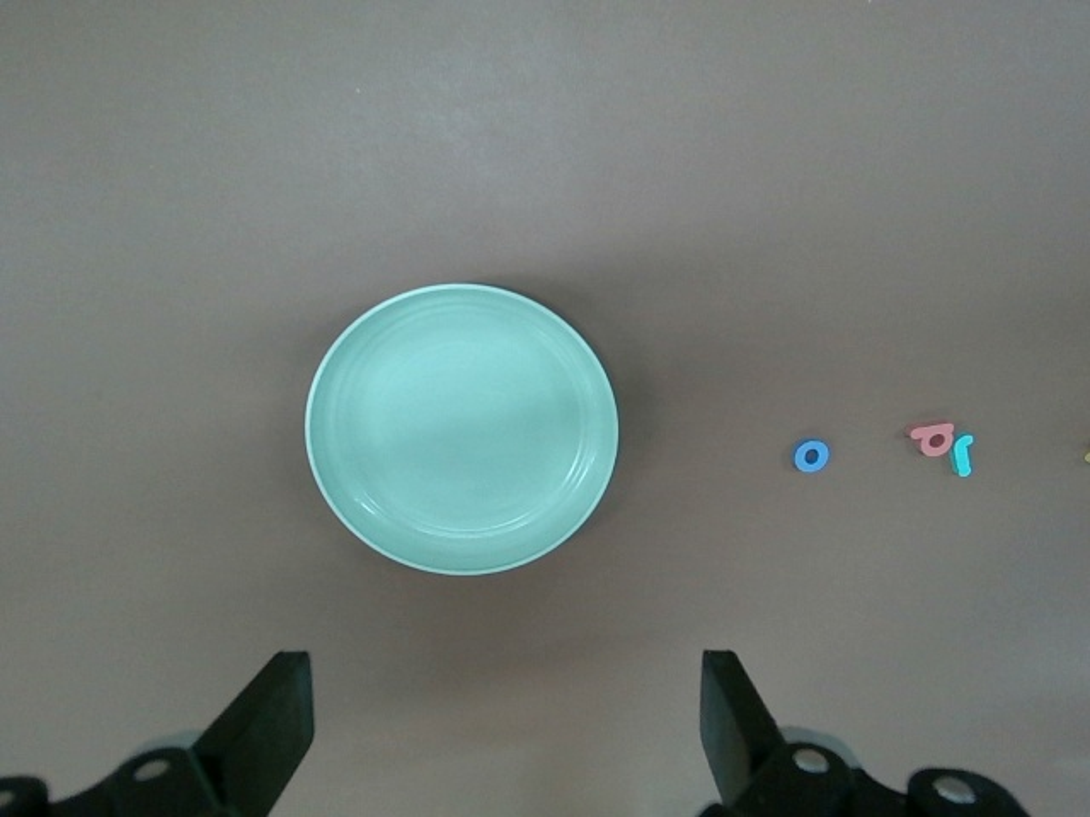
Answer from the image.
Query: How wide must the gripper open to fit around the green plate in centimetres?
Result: 19.7
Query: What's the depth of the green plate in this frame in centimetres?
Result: 43.5
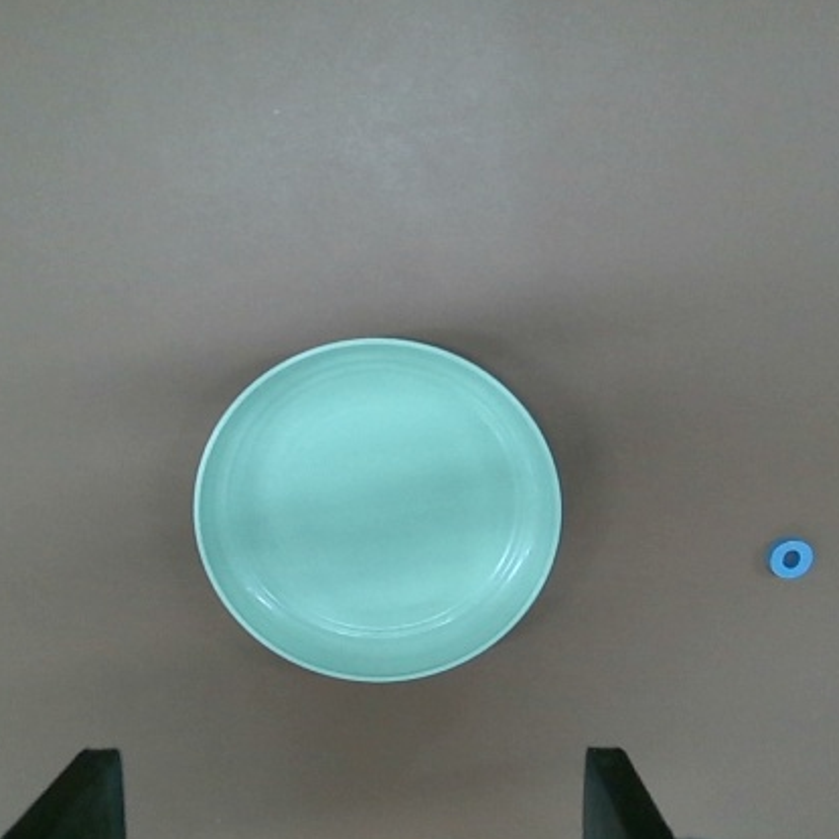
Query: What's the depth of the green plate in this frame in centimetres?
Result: 44.3
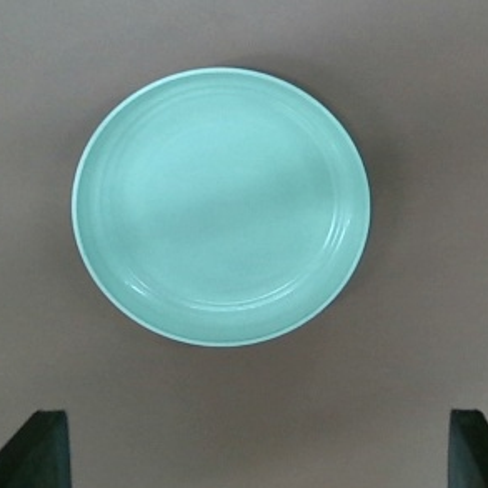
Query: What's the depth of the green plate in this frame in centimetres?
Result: 45.0
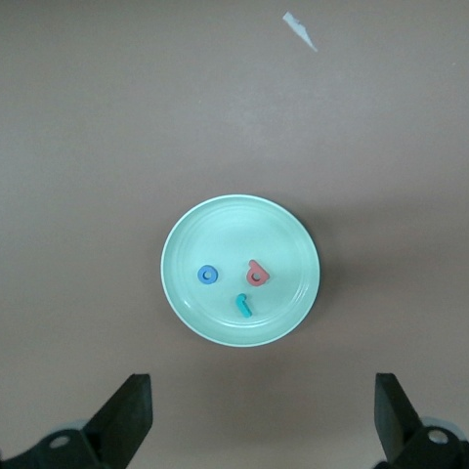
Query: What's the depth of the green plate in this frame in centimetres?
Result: 48.0
